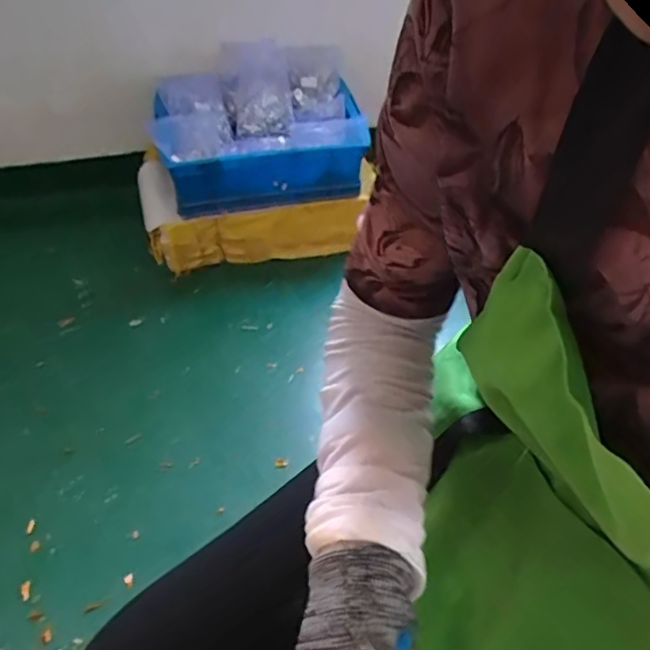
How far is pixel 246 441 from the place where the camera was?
1248 millimetres

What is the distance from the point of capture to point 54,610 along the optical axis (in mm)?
1018

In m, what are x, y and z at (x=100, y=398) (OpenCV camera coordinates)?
(-0.482, 0.157, 1.256)

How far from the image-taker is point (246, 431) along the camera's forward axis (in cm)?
126.4

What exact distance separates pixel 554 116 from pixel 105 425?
3.891ft

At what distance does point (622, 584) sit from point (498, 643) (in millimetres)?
102

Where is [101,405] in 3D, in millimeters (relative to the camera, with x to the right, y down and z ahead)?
(-480, 172, 1254)

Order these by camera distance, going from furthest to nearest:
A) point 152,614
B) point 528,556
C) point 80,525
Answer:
point 80,525
point 152,614
point 528,556

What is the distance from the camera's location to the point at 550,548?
1.328ft

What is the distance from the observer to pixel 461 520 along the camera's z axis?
44.8 centimetres

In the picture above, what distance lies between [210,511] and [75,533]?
9.88 inches

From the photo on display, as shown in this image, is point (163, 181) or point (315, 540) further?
point (163, 181)

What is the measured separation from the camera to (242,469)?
3.943 ft

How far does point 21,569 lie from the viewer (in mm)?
1054

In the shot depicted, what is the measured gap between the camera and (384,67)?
169.8 cm

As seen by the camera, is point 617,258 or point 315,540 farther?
point 315,540

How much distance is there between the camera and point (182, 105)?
148.1cm

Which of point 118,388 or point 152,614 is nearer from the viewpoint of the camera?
point 152,614

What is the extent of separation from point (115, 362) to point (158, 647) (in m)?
0.852

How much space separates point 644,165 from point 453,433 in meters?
0.266

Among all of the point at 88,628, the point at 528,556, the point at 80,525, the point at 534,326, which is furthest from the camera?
the point at 80,525

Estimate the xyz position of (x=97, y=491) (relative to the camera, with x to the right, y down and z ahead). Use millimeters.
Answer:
(-449, 330, 1156)

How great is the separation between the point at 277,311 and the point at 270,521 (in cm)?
94.4
